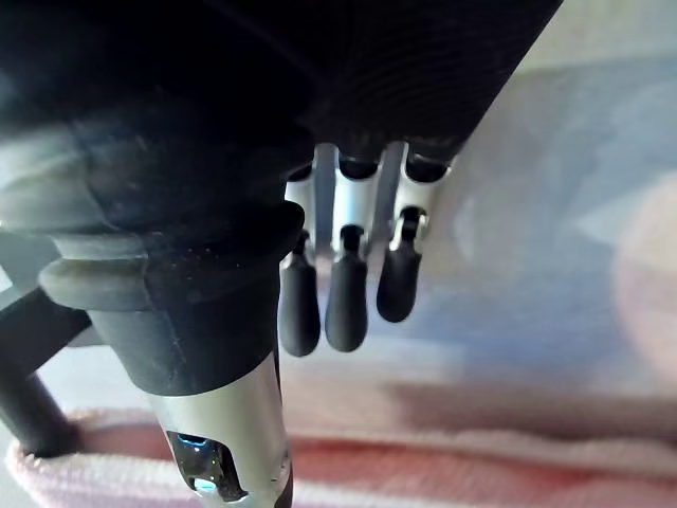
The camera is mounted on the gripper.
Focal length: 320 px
- How far is the spot at pixel column 517, row 122 located from the spot at pixel column 560, row 122 in mm?
- The 3D distance between the spot at pixel column 517, row 122 and the spot at pixel column 560, row 122 comes to 12 mm.
- Is it more than 30 mm from the camera to the spot at pixel column 244, row 324?
- Yes.
- From where the camera stands, is the spot at pixel column 517, row 122 or the spot at pixel column 38, row 199 closer?
- In the depth comparison of the spot at pixel column 517, row 122 and the spot at pixel column 38, row 199, the closer one is the spot at pixel column 38, row 199.
- In this image, is the spot at pixel column 560, row 122 over 57 mm away from the camera?
- Yes.
- Please tell me the depth of the spot at pixel column 106, row 133 as seen from the camera. Use mm.
- The range from the camera to the spot at pixel column 106, row 133 is 45 mm.
- The spot at pixel column 278, row 287 is how far from the camera in mm?
- The scene depth at the spot at pixel column 278, row 287 is 72 mm.
- Guess how far the spot at pixel column 262, row 374 is from the lens. Use mm.
- The distance between the lens and the spot at pixel column 262, row 374 is 79 mm.
